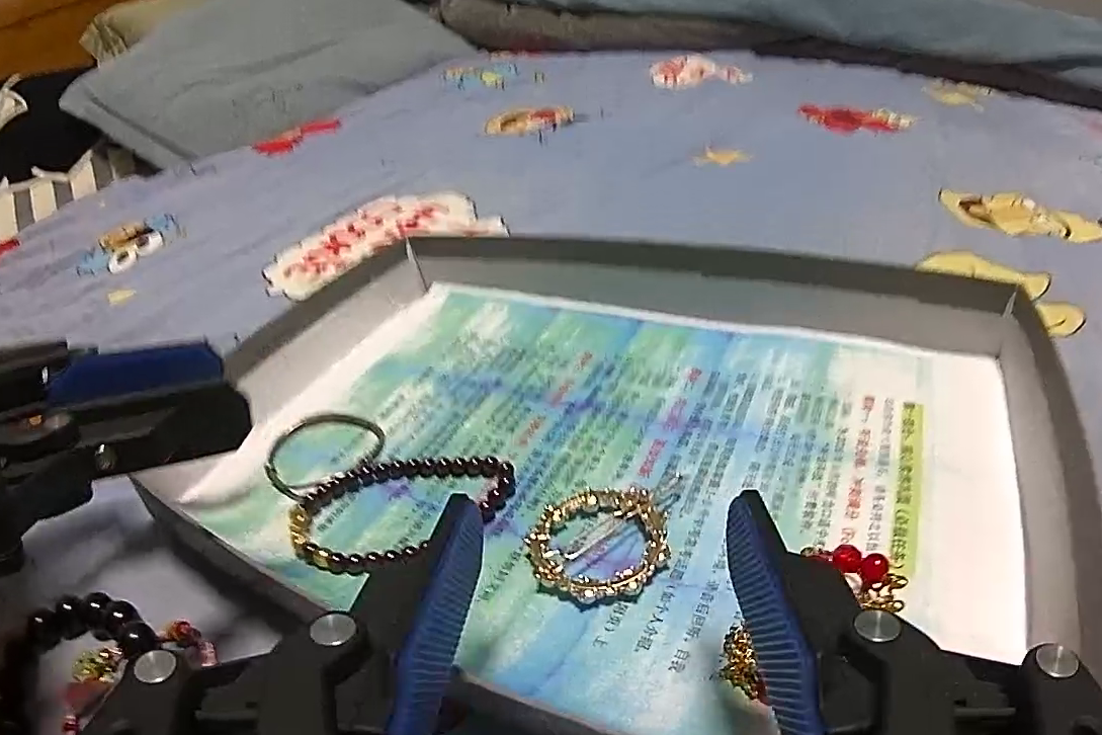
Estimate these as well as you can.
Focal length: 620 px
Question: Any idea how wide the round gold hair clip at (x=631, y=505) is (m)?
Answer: About 0.040 meters, judging by the image.

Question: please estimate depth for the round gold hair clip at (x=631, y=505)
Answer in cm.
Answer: Looks like 18.2 centimeters.

